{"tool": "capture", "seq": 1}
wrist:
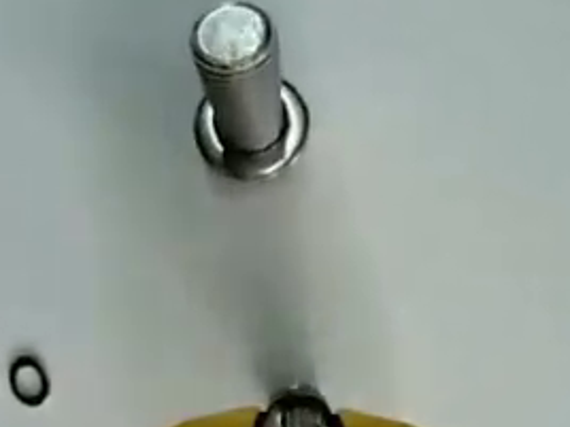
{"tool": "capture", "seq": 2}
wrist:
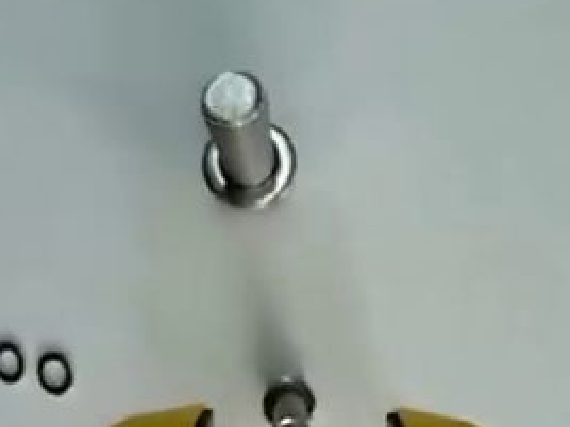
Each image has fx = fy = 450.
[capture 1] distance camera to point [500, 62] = 16.1 cm.
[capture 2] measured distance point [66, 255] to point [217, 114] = 10.4 cm.
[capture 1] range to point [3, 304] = 14.3 cm.
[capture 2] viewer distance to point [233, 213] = 18.2 cm.
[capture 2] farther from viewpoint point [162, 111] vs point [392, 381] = Point [162, 111].
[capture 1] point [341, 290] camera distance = 14.3 cm.
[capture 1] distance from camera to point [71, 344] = 14.0 cm.
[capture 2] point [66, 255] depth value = 17.8 cm.
